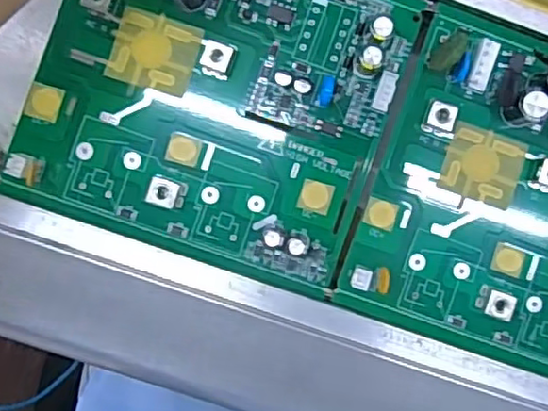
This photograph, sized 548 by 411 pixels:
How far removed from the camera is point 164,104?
0.242 m

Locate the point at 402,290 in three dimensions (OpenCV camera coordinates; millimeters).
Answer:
(50, 33, 242)

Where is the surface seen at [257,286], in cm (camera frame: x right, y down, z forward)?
(-0.6, 3.0, 23.9)

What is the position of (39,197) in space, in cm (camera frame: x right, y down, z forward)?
(-8.7, -0.4, 24.7)

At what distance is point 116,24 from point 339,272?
0.128m

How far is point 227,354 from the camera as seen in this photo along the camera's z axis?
23.6cm

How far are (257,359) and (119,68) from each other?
12.1cm

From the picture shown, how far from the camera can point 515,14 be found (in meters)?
0.226

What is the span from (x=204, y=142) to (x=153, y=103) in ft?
0.080

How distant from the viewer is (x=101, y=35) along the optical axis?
242 millimetres

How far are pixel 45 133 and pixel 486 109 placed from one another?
16.9 cm

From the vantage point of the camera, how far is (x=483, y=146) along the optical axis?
236 millimetres

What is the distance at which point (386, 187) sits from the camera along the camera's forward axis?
24.0 centimetres

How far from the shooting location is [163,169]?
0.244 meters

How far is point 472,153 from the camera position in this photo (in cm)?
23.6

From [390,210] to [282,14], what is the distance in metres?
0.086

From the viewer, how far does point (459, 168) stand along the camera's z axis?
23.7cm

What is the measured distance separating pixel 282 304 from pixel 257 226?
31 millimetres
